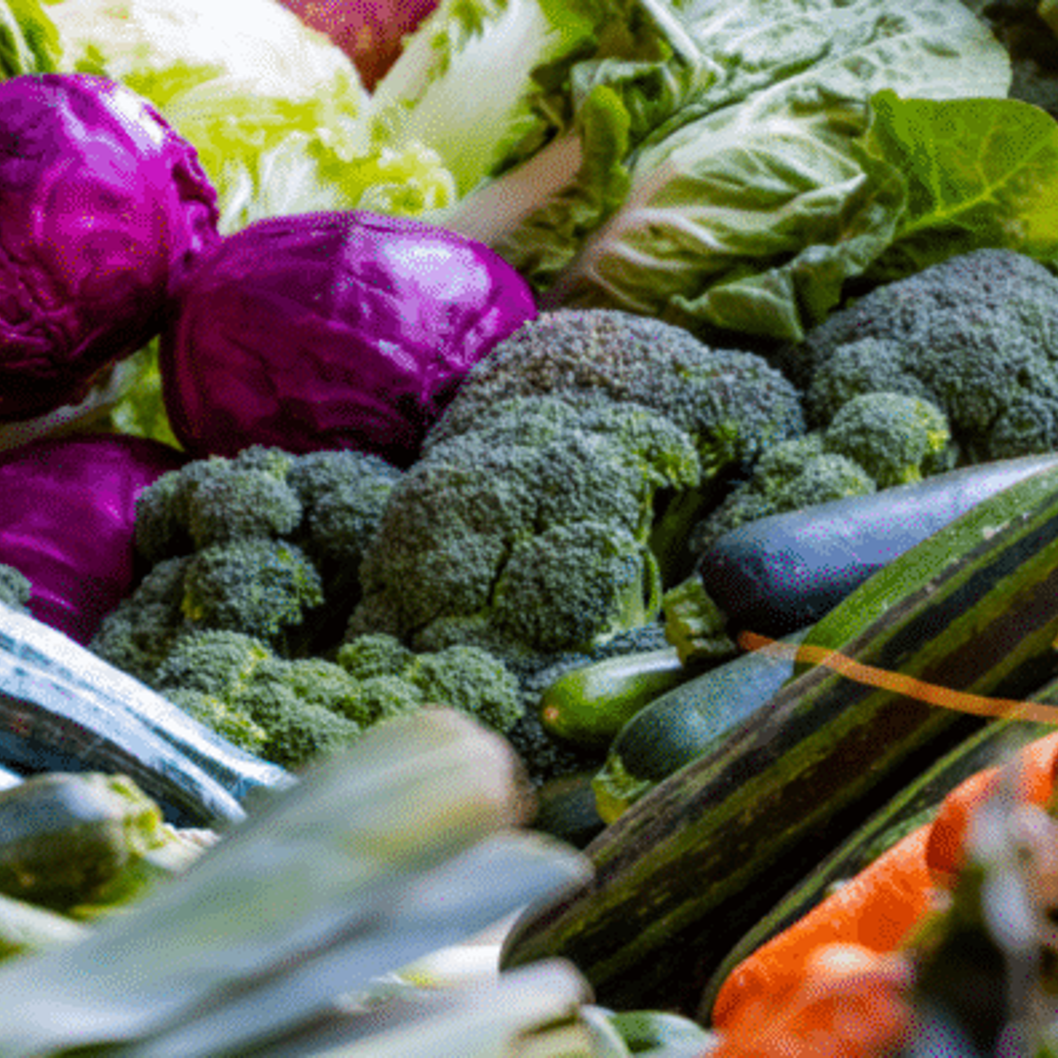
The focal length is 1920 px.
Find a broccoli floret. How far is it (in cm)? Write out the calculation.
Position in the image: (639, 378)
Endpoints: (476, 364), (800, 407)
Apparent size = √((800 - 476)² + (407 - 364)²) = 327 px
True size ≈ 13.2 cm
Depth = focal length × true size / apparent size = 1920 × 13.2 / 327 = 77.5 cm
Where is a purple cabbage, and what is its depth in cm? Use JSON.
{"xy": [22, 241], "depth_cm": 81.0}
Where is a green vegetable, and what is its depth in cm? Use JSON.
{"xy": [987, 359], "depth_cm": 76.8}
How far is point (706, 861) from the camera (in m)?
0.563
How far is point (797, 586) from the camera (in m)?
0.645
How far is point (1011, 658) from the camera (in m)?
0.571
